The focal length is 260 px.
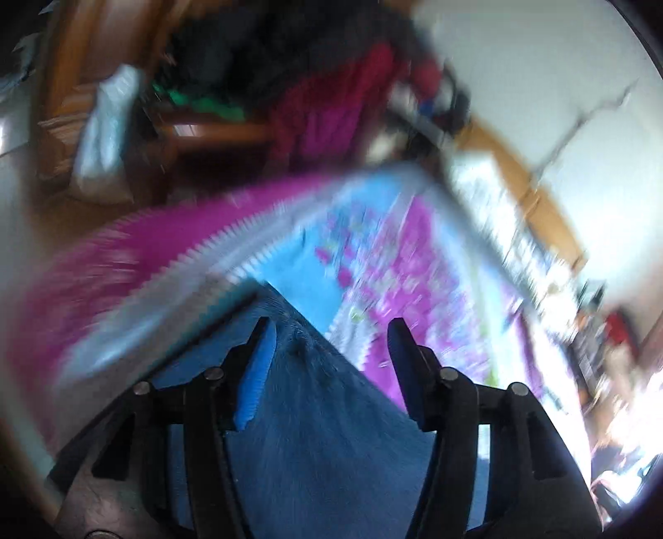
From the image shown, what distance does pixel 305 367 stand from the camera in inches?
6.10

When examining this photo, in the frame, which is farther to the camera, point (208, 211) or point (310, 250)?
point (310, 250)

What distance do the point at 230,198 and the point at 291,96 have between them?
58.0cm

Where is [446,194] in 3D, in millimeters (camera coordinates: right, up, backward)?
(620, 366, -1176)

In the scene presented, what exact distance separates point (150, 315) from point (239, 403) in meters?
0.10

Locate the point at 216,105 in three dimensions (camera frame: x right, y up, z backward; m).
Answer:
(-0.325, 0.472, -0.589)

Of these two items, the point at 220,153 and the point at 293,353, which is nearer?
the point at 293,353

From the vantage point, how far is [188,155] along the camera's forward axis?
539 mm

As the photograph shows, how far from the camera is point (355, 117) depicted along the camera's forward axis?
0.90 meters

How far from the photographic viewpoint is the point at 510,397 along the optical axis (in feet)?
0.19

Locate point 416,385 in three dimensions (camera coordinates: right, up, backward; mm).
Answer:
(30, -40, -74)

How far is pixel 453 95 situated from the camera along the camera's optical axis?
1.20 m

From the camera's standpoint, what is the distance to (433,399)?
6.7 centimetres

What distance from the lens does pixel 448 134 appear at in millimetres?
1374

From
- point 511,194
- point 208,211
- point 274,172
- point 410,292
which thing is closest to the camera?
point 208,211

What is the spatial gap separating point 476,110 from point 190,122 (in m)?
1.83

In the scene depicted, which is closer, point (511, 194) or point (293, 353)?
point (293, 353)

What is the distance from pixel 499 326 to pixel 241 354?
582 mm

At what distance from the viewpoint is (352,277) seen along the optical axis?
0.965 ft

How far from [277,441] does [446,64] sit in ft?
7.27

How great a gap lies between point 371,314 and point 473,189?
1216 millimetres

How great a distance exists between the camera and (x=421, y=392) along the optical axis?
0.228ft

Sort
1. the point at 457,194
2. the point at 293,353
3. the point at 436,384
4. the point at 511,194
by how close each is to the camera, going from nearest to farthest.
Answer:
the point at 436,384
the point at 293,353
the point at 457,194
the point at 511,194
